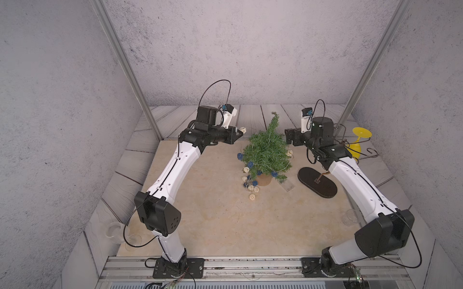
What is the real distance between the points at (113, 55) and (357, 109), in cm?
126.9
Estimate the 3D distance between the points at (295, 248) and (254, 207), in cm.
25.4
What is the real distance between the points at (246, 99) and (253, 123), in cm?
18.9
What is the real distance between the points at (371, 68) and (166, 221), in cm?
110.3
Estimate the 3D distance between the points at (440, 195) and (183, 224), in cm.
99.4
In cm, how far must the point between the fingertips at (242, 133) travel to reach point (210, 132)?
17.5
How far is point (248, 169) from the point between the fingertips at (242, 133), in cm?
20.8
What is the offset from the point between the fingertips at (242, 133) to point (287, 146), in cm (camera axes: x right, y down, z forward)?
19.9, 5.3, 3.4
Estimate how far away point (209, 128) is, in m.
0.645
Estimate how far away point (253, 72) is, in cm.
93.7
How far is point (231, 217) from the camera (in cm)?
89.1
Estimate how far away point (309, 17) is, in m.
0.761
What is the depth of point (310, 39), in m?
0.824
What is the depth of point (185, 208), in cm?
92.8
